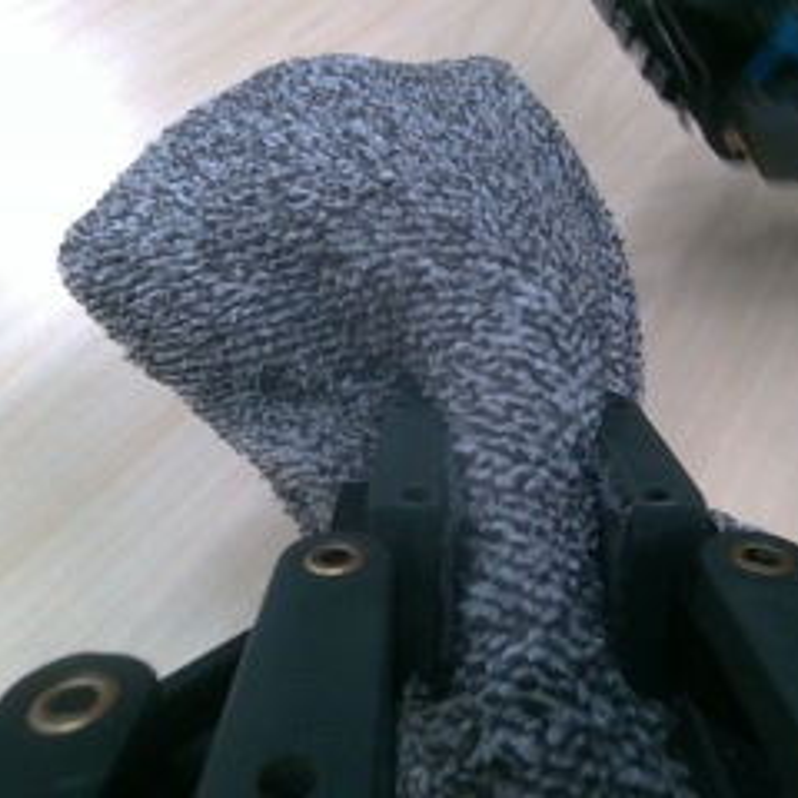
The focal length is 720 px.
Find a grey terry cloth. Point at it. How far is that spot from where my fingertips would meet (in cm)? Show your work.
Where the fingertips would meet: pixel (497, 447), depth ≈ 11.4 cm
Grey terry cloth: pixel (350, 241), depth ≈ 9.4 cm
Ahead = object depth - fingertip depth = 9.4 - 11.4 = -2.0 cm
Right of the fingertips ≈ -2.1 cm
Down from the fingertips ≈ -2.8 cm
Straight-line distance = √(ahead² + right² + down²) = √((-2.0)² + (-2.1)² + (-2.8)²) = 4.0 cm
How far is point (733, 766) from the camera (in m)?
0.064
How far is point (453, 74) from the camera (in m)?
0.117
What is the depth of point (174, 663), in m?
0.174
